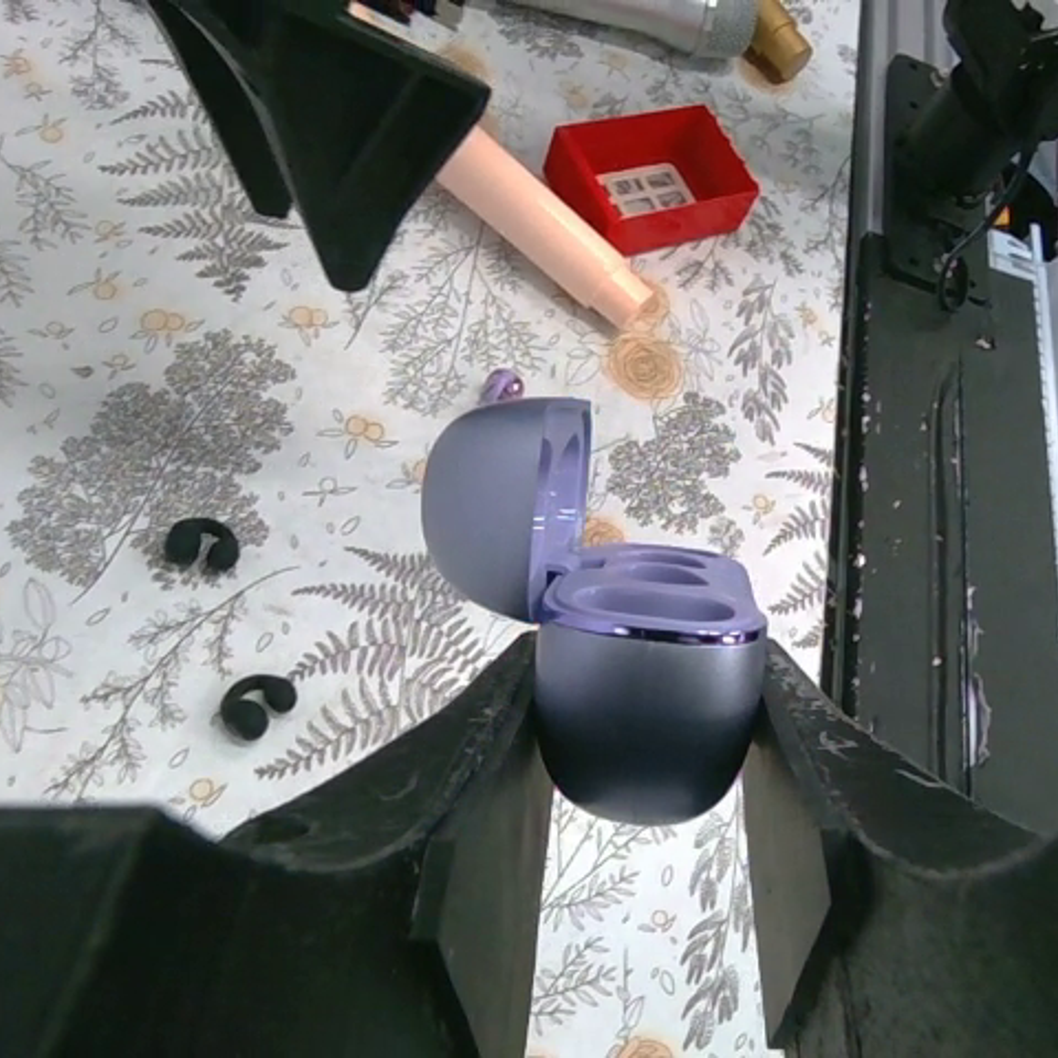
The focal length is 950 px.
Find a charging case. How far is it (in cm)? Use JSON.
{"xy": [646, 616], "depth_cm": 10.9}
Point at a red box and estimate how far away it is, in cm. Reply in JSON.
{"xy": [660, 148], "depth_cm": 53.5}
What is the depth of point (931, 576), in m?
0.49
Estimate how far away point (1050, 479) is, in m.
0.54
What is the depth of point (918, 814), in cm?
7.9
